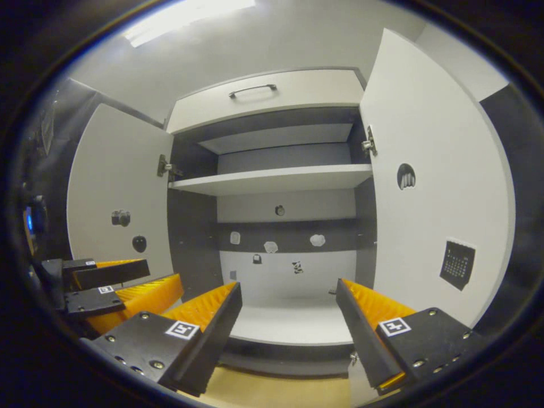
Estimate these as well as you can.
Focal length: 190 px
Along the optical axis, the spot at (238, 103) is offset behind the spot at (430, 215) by 25.6 cm.
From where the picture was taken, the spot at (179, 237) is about 46.6 cm away.
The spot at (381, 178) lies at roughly 27.1 cm from the camera.
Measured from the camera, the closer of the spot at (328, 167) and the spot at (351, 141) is the spot at (328, 167).
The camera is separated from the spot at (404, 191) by 19.8 cm.
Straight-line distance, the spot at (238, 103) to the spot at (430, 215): 47.6 cm.
